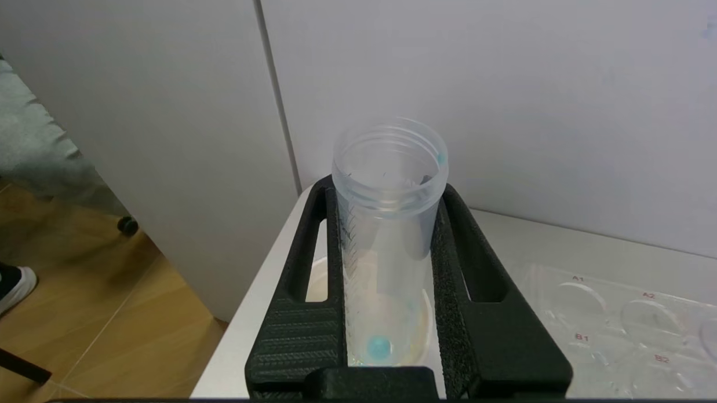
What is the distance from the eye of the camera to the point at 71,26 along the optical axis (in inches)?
15.33

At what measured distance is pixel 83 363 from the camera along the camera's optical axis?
1.068m

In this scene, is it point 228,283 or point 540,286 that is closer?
point 540,286

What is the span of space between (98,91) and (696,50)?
574 mm

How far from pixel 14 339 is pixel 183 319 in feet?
1.812

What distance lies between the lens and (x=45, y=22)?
0.402m

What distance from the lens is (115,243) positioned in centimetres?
136.1

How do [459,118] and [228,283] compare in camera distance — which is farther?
[228,283]

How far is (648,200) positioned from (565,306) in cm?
10.8

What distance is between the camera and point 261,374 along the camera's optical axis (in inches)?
2.59

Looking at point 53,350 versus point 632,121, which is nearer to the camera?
point 632,121

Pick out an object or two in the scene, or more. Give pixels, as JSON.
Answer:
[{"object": "emptied test tube", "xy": [388, 224]}]

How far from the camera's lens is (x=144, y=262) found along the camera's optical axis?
50.41 inches

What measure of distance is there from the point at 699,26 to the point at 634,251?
0.173m

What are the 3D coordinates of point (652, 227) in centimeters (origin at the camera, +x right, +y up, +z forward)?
(23.8, -2.1, 30.5)

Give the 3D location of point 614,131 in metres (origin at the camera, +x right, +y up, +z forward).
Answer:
(0.177, 0.049, 0.259)

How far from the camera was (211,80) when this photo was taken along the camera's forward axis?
0.366 meters

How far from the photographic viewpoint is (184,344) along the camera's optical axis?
1.074m
